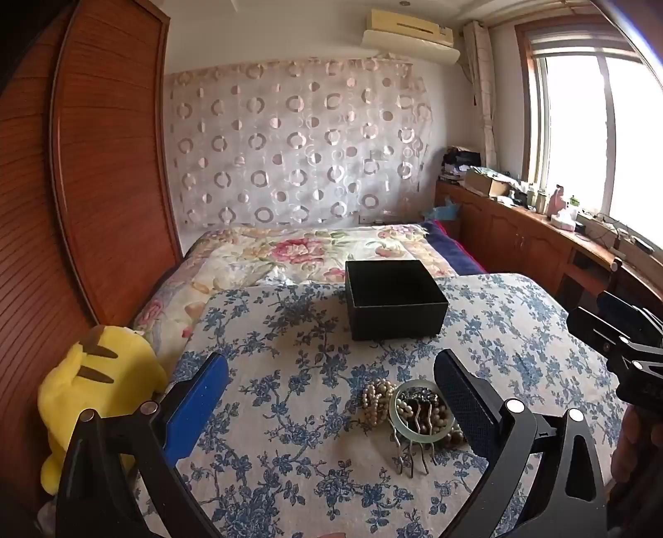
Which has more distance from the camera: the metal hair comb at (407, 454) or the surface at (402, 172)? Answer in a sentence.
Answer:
From the camera's viewpoint, the farther of the surface at (402, 172) and the metal hair comb at (407, 454) is the surface at (402, 172).
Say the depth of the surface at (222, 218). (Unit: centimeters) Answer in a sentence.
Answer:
The camera sees the surface at (222, 218) at a depth of 205.3 cm.
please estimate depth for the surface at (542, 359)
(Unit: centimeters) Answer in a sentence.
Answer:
The distance between the lens and the surface at (542, 359) is 26.5 cm.
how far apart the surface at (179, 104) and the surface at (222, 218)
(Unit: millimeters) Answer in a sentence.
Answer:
The actual distance between the surface at (179, 104) and the surface at (222, 218) is close to 1149 mm.
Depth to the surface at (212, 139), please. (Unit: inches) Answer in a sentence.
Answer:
The camera is separated from the surface at (212, 139) by 66.9 in.
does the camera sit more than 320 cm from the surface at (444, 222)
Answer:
No
